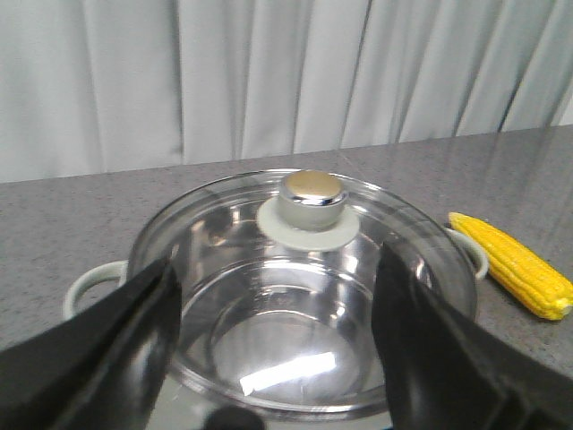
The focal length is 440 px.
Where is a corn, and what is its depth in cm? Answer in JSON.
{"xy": [535, 284], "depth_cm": 45.6}
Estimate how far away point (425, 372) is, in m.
0.086
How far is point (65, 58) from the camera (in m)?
0.565
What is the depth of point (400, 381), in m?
0.094
